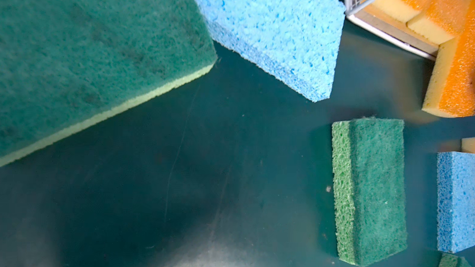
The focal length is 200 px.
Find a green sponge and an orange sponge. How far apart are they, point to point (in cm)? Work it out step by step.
Green sponge: at (367, 140), depth ~ 15.9 cm
Orange sponge: at (453, 91), depth ~ 21.8 cm
Offset across the image ~ 14.7 cm
Depth offset = 21.8 - 15.9 = 5.9 cm
Distance = sqrt(offset across the image**2 + depth offset**2) = sqrt(14.7**2 + 5.9**2) = 15.8 cm
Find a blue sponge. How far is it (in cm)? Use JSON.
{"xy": [274, 15], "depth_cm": 13.1}
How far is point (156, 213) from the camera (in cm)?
11.6
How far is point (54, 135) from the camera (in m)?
0.083
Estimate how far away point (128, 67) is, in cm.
9.2
